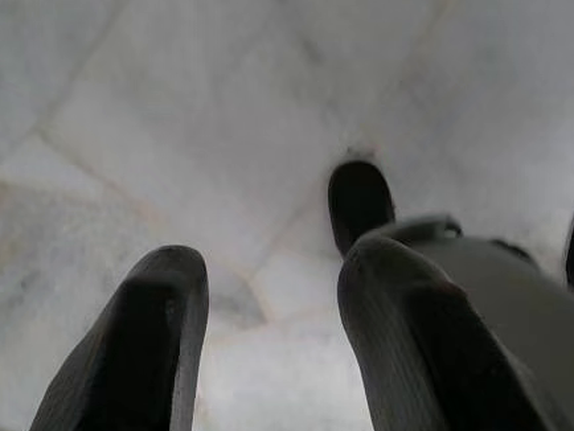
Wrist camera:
The depth at the spot at 384,157 is 0.65 m.
The depth of the spot at 327,110 is 0.65 m.
From the viewpoint of this photo, the marble floor seen at 8,69 is 0.65 m away.
The distance from the camera to the spot at 237,35 comes out to 0.64 m.
The spot at 487,175 is at a depth of 0.65 m.
From the viewpoint of this photo, the spot at 52,226 is 0.67 m away.
